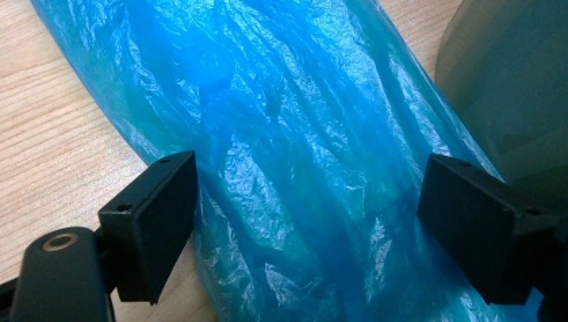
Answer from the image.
From this vantage point, how far off is the spot at pixel (200, 41)? Round it. -> 10 centimetres
Estimate how far from the lens the spot at pixel (336, 256) is. Round it. -> 9 centimetres
If you measured from the camera, would the spot at pixel (325, 202) or the spot at pixel (38, 107) be closer? -> the spot at pixel (325, 202)
The spot at pixel (272, 25) — depth? Round it. -> 11 centimetres
